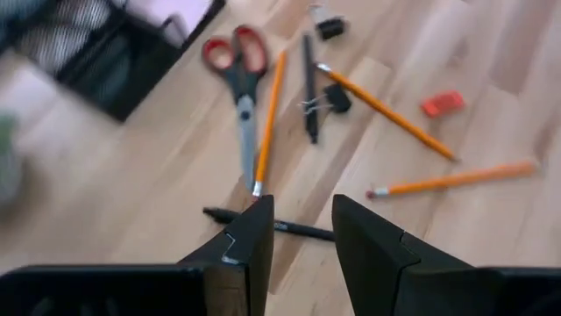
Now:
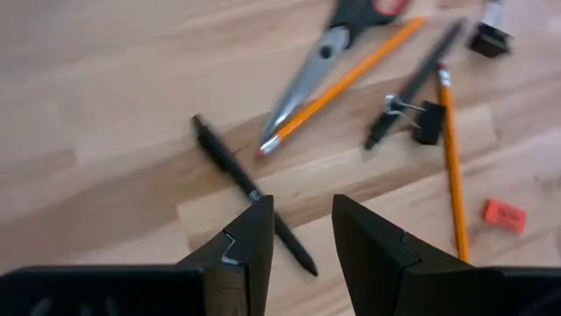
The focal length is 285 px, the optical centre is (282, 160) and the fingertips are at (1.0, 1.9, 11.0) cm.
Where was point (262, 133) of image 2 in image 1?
[247, 187]
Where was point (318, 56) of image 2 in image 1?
[242, 120]
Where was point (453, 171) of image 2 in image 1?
[381, 108]
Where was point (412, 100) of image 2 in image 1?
[316, 94]
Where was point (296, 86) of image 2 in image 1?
[245, 146]
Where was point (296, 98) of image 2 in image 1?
[251, 152]
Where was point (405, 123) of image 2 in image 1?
[324, 109]
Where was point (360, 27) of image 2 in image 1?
[252, 88]
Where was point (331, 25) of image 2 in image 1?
[237, 100]
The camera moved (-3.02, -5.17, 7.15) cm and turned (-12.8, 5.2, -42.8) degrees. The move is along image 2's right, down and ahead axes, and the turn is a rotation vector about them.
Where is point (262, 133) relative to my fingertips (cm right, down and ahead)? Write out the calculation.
Same point in image 1: (247, 187)
Lens distortion: small
With the camera's turn undone = (247, 187) rotated by (12.8, -5.2, 42.8) degrees = (236, 87)
Disparity in y = 87 − 133 = -46 px
Pixels from centre = 87 − 160 = -73 px
Depth = (focal length × move down − pixels from centre × move ahead) ÷ disparity = (285 × (-5.17) − (-73) × 7.15) ÷ (-46) = (-1473.45 − (-521.95)) ÷ (-46) = -951.5 ÷ (-46) = 20.7 cm
Right of the camera = (x − centre x) × depth ÷ focal length = (262 − 282) × 20.7 ÷ 285 = -1.5 cm
Down from the camera = (y − centre y) × depth ÷ focal length = (133 − 160) × 20.7 ÷ 285 = -2.0 cm
From the fingertips = (right, down, depth) − fingertips = (-1.5, -2.0, 20.7) − (1.0, 1.9, 11.0) = (-2.5, -3.9, 9.7) cm
Between the fingers? no
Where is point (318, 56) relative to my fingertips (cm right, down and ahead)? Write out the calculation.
Same point in image 1: (242, 120)
Lens distortion: small
With the camera's turn undone = (242, 120) rotated by (12.8, -5.2, 42.8) degrees = (279, 29)
Disparity in x = 279 − 318 = -39 px
Pixels from centre = 279 − 282 = -3 px
Depth = (focal length × move right − pixels from centre × move ahead) ÷ disparity = (285 × (-3.02) − (-3) × 7.15) ÷ (-39) = (-860.7 − (-21.45)) ÷ (-39) = -839.25 ÷ (-39) = 21.5 cm
Right of the camera = (x − centre x) × depth ÷ focal length = (318 − 282) × 21.5 ÷ 285 = 2.7 cm
Down from the camera = (y − centre y) × depth ÷ focal length = (56 − 160) × 21.5 ÷ 285 = -7.8 cm
From the fingertips = (right, down, depth) − fingertips = (2.7, -7.8, 21.5) − (1.0, 1.9, 11.0) = (1.7, -9.7, 10.5) cm
Between the fingers? no
